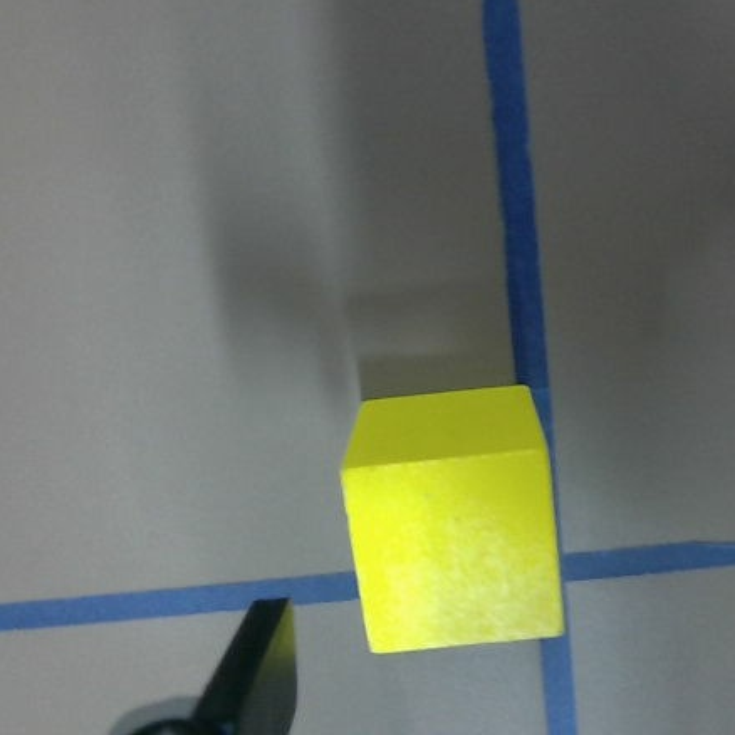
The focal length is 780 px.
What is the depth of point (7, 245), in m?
0.218
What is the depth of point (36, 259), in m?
0.219
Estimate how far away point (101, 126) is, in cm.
21.0
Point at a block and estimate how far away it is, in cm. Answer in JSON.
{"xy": [445, 470], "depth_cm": 18.4}
